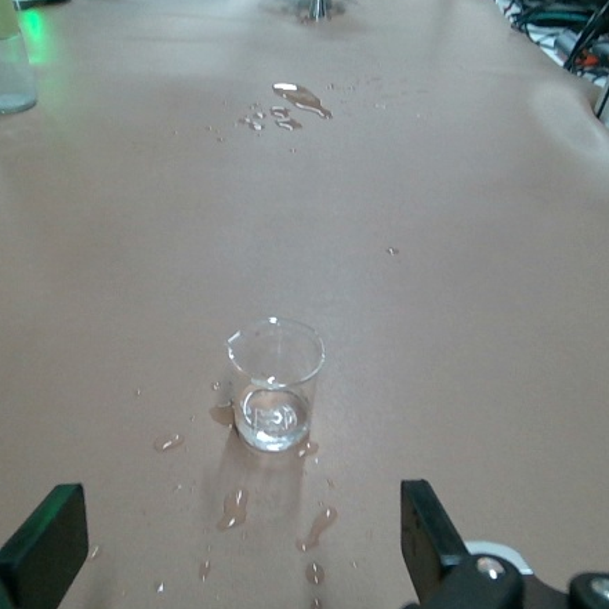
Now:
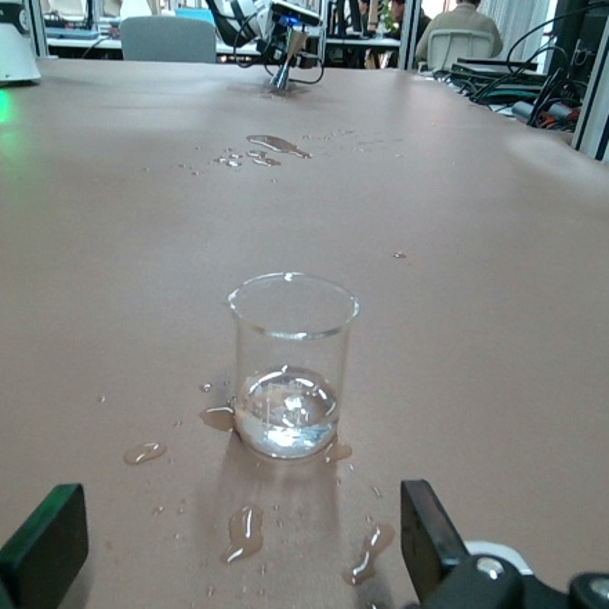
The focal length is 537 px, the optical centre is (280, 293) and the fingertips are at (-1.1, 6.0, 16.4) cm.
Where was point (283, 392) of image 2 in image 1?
[269, 404]
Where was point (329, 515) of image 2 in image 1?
[293, 498]
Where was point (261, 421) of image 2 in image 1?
[251, 425]
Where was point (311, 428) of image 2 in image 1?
[287, 431]
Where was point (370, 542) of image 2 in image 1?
[319, 520]
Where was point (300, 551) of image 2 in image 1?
[270, 524]
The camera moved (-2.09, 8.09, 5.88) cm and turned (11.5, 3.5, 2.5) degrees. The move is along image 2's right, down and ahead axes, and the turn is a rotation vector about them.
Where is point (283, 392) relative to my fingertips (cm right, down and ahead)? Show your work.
In image 1: (269, 404)
Lens distortion: small
With the camera's turn undone = (269, 404) rotated by (-11.5, -3.5, -2.5) degrees = (242, 525)
Shift in y = 525 - 392 = 133 px
Pixels from centre = 525 - 293 = 232 px
Depth = (focal length · move down - pixels from centre · move ahead) / shift = (537 · 8.09 - 232 · 5.88) / 133 = (4344.33 - 1364.16) / 133 = 2980.17 / 133 = 22.4 cm
Right of the camera = (x - centre x) · depth / focal length = (283 - 280) · 22.4 / 537 = 0.1 cm
Down from the camera = (y - centre y) · depth / focal length = (392 - 293) · 22.4 / 537 = 4.1 cm
Offset = (right, down, depth) - fingertips = (0.1, 4.1, 22.4) - (-1.1, 6.0, 16.4) = (1.2, -1.9, 6.0) cm
If I closed now, would that point be between the fingertips? no
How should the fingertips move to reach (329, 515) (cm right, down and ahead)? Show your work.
In image 1: (293, 498)
Lens distortion: small
With the camera's turn undone = (293, 498) rotated by (-11.5, -3.5, -2.5) degrees = (272, 634)
Shift in y = 634 - 515 = 119 px
Pixels from centre = 634 - 293 = 341 px
Depth = (focal length · move down - pixels from centre · move ahead) / shift = (537 · 8.09 - 341 · 5.88) / 119 = (4344.33 - 2005.08) / 119 = 2339.25 / 119 = 19.7 cm
Right of the camera = (x - centre x) · depth / focal length = (329 - 280) · 19.7 / 537 = 1.8 cm
Down from the camera = (y - centre y) · depth / focal length = (515 - 293) · 19.7 / 537 = 8.1 cm
Offset = (right, down, depth) - fingertips = (1.8, 8.1, 19.7) - (-1.1, 6.0, 16.4) = (2.9, 2.1, 3.3) cm
If I closed now, would that point be between the fingertips? no
